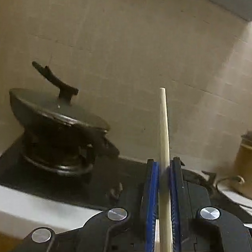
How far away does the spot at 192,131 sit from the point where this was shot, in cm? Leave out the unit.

105.2

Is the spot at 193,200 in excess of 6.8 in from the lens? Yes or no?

No

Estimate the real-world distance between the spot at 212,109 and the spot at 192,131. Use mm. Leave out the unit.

139

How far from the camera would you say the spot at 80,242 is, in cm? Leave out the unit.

7.2

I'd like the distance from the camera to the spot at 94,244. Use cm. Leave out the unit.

7.1

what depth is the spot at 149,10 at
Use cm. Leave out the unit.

91.7

